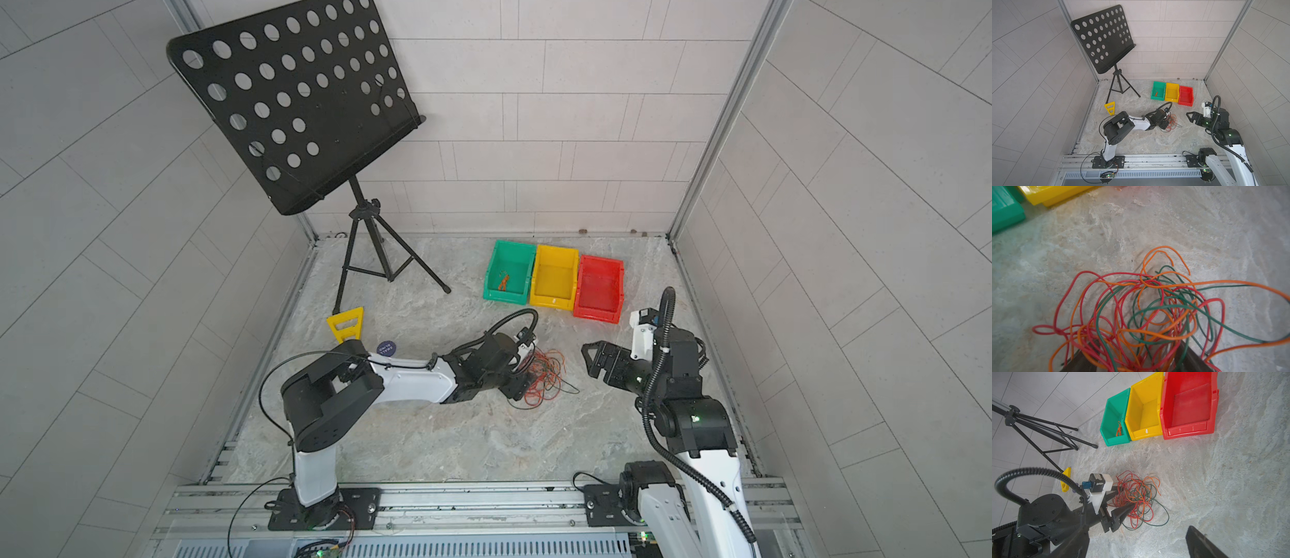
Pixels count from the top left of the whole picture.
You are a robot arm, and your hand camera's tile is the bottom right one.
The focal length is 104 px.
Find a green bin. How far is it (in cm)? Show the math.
Position in the image: (1104, 425)
Endpoints: (1114, 395), (1115, 444)
Size in pixels = √((1115 - 1114)² + (444 - 395)²) = 49 px
Real size ≈ 19.2 cm
Depth = focal length × real size / size in pixels = 104 × 19.2 / 49 = 40.8 cm
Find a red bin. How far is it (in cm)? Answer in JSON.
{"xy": [1185, 431], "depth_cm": 27.8}
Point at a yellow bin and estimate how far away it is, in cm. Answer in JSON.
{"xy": [1147, 433], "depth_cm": 34.5}
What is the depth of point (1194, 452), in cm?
28.3
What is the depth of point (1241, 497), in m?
0.215
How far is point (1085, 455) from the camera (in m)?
0.574
